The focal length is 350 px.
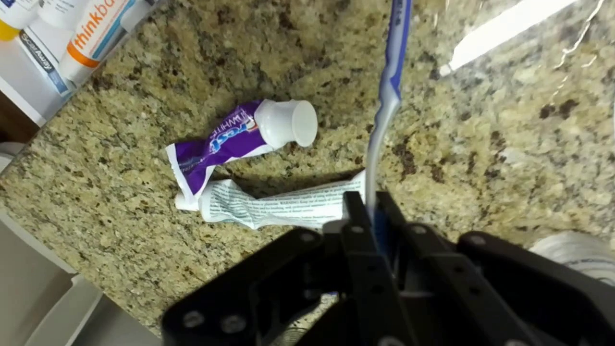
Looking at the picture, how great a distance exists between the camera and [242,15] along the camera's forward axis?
0.757ft

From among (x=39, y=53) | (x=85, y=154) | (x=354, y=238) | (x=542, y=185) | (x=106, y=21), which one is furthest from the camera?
(x=39, y=53)

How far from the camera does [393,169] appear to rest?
0.27 metres

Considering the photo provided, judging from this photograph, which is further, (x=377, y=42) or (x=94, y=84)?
(x=94, y=84)

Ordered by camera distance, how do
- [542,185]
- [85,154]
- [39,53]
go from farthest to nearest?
[39,53] > [85,154] > [542,185]

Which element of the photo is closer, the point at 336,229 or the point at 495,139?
the point at 336,229

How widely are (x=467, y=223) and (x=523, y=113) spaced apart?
9.6 cm

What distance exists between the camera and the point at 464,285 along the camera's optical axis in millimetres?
91

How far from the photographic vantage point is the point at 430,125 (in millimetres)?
248

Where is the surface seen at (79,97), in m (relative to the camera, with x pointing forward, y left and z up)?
(0.288, 0.185, 0.063)

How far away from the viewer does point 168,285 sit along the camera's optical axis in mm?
396

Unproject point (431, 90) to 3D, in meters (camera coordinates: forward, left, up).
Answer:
(0.236, -0.083, 0.056)

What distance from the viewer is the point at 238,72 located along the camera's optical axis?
0.25 metres

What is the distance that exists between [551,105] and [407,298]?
0.20 meters

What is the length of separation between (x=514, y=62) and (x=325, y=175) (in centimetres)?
14.9

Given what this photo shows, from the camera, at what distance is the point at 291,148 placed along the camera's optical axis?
0.904ft

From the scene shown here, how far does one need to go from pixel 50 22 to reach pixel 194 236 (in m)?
0.25

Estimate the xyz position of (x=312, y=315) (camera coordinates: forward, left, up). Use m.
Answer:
(0.376, -0.005, -0.150)

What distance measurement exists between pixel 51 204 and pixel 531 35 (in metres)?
0.44

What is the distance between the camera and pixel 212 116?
27.4 centimetres

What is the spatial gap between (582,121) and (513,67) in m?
0.06

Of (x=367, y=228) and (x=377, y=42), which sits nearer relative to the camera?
(x=367, y=228)

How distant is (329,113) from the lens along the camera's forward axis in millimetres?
255
